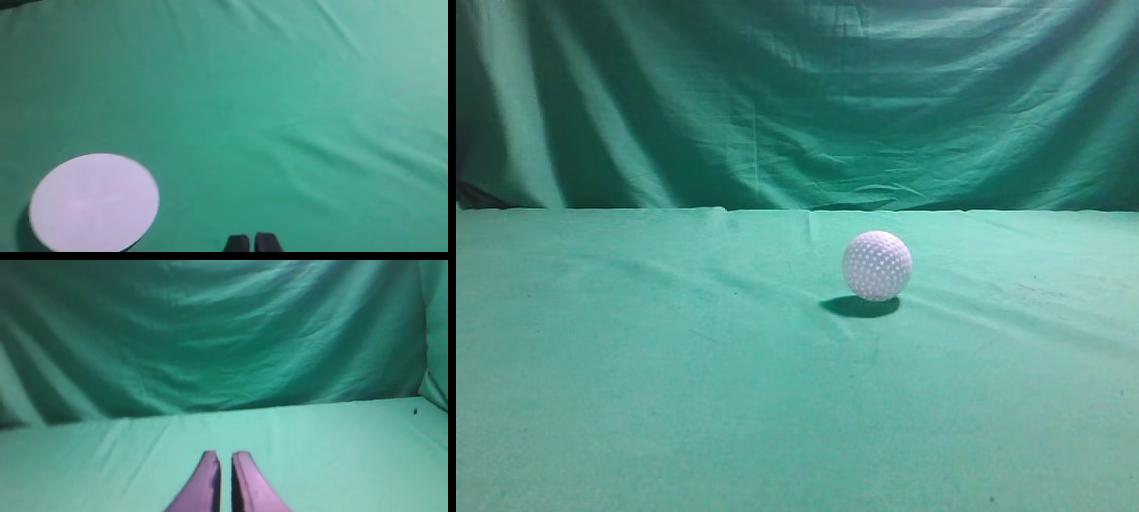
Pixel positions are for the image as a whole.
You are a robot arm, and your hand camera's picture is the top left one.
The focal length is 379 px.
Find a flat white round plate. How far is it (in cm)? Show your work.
Position in the image: (94, 204)
Edge pixels: (29, 205), (159, 205)
Size in pixels = 159 - 29 = 130 px
Actual size ≈ 12.2 cm
Depth = focal length * actual size / size in pixels = 379 * 12.2 / 130 = 35.6 cm
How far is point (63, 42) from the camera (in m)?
0.546
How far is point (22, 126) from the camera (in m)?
0.452
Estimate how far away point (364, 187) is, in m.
0.395
